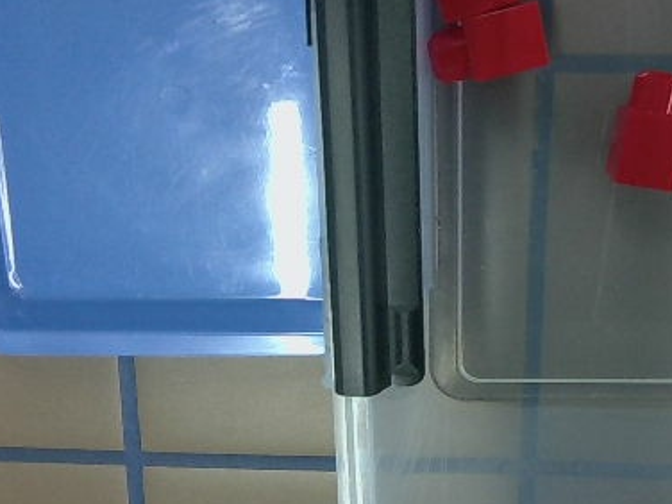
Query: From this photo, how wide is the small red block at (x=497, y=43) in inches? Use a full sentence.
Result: From the image, the width of the small red block at (x=497, y=43) is estimated at 1.2 inches.
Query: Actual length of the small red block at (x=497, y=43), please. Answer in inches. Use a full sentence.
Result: The actual length of the small red block at (x=497, y=43) is close to 2.2 inches.
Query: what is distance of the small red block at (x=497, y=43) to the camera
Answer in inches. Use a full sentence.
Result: Judging by eye, the small red block at (x=497, y=43) is 15.8 inches from the camera.
